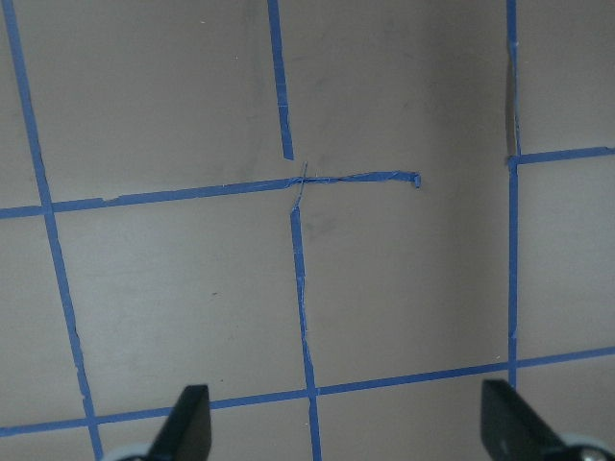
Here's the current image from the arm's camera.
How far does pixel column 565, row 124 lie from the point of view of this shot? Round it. Close to 47 centimeters.
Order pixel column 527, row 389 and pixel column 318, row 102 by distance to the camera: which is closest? Pixel column 318, row 102, it seems.
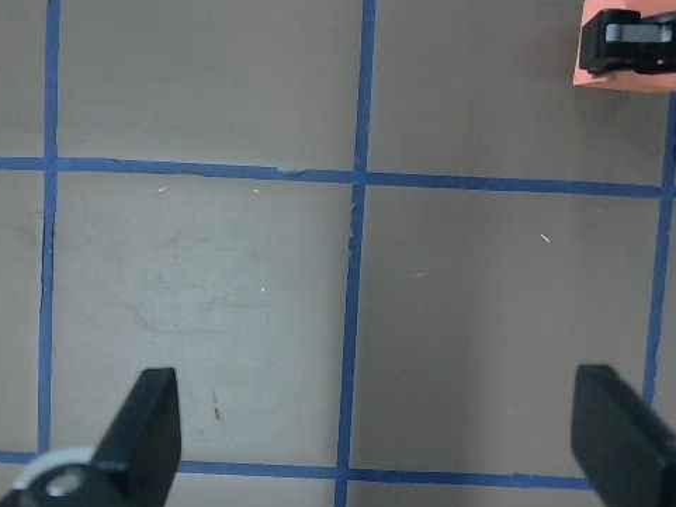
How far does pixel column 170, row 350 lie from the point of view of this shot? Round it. Close to 52 centimeters.
